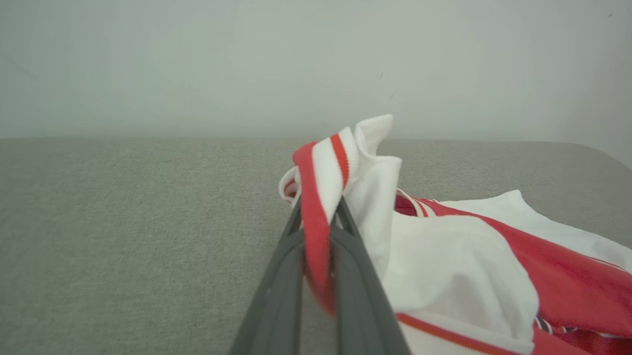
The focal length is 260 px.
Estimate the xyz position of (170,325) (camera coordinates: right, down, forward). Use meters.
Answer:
(-0.082, 0.084, 0.146)

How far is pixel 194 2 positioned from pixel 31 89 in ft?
0.930

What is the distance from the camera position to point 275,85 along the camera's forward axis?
1.353ft

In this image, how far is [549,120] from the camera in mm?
560

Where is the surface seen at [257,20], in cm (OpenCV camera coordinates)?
(-8.1, -21.7, 34.7)

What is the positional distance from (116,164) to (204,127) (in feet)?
0.683

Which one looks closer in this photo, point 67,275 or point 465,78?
point 67,275

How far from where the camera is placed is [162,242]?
7.28 inches

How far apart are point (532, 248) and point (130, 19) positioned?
0.505 metres

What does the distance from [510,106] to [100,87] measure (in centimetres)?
73.5

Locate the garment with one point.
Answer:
[560,288]

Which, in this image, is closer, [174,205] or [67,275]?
[67,275]

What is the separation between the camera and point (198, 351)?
0.139m

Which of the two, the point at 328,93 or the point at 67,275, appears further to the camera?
the point at 328,93

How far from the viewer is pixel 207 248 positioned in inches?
7.27

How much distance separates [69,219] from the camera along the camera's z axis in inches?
7.66

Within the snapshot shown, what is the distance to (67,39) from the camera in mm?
323

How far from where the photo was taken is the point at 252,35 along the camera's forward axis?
14.10 inches
